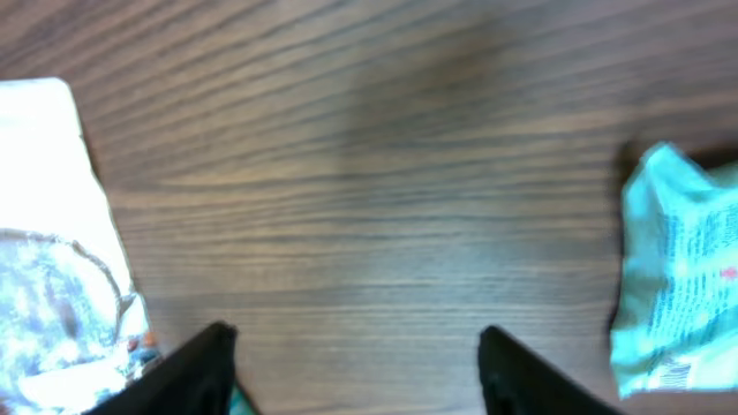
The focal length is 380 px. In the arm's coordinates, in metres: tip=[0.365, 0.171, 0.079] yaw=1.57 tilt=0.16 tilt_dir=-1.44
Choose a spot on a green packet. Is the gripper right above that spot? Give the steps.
Green packet: pixel (675, 327)
Going straight down, the gripper lands at: (397, 202)
Gap right in the picture ≈ 0.114 m
Gap up in the picture ≈ -0.034 m
Picture right, in the arm's axes = (cos(yaw), sin(yaw)) = (cos(1.57), sin(1.57)) = (0.001, 1.000)
Picture up, in the arm's axes = (-sin(yaw), cos(yaw)) = (-1.000, 0.001)
Move = gap right · picture right + gap up · picture up = 0.114 · (0.001, 1.000) + (-0.034) · (-1.000, 0.001) = (0.034, 0.114) m
Target = tip + move = (0.365, 0.171) + (0.034, 0.114) = (0.399, 0.285) m
Distance to move = √(0.034² + 0.114²) = 0.119 m
Lined up (within 0.02 m)? 0.119 ≥ 0.02, so no
